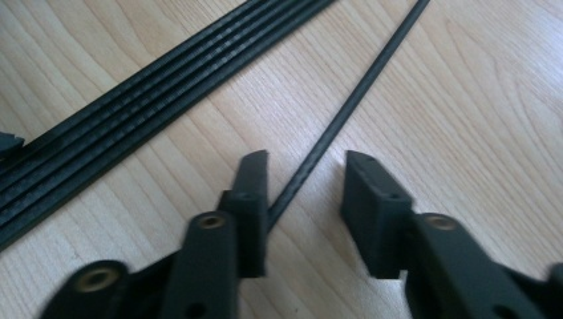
Input: Q: distance between the spot at 302,229 and the wide ribbed black strip at 153,87? Tell me briefly.
Output: approx 8.3 cm
Input: How far does the thin black rod at 351,100 lie from the point of view of this shot? Tell me briefly.
Output: 11.9 cm from the camera.
Input: The spot at 152,212 — depth? Tell me briefly.
Output: It's roughly 11.0 cm from the lens.
Input: Does the spot at 21,230 fall at a range of less than 8 cm from the camera? Yes or no?
Output: No
Input: Tell me how far into the scene the wide ribbed black strip at 153,87 sits, measured from the camera. Tell me briefly.
Output: 11.8 cm or so.
